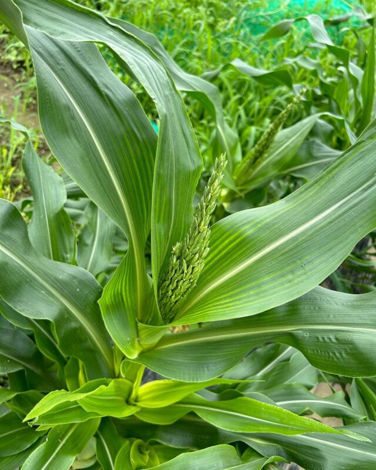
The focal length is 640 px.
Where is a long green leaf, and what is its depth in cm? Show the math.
Pixel: (236, 415)
Endpoints: (139, 410), (338, 431)
Apparent span = √((338 - 139)² + (431 - 410)²) = 200 px
Actual span ≈ 24.1 cm
Depth = focal length × actual span / apparent span = 640 × 24.1 / 200 = 77.1 cm
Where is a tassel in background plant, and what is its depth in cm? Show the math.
Pixel: (263, 143)
Endpoints: (236, 183), (304, 88)
Apparent span = √((304 - 236)² + (183 - 88)²) = 117 px
Actual span ≈ 20.5 cm
Depth = focal length × actual span / apparent span = 640 × 20.5 / 117 = 112.1 cm
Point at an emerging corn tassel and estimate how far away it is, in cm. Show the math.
Pixel: (190, 250)
Endpoints: (164, 321), (224, 155)
Apparent span = √((224 - 164)² + (321 - 155)²) = 177 px
Actual span ≈ 18.2 cm
Depth = focal length × actual span / apparent span = 640 × 18.2 / 177 = 65.8 cm
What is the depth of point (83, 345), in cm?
81.0
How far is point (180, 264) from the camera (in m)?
0.675
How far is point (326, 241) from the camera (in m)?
0.704
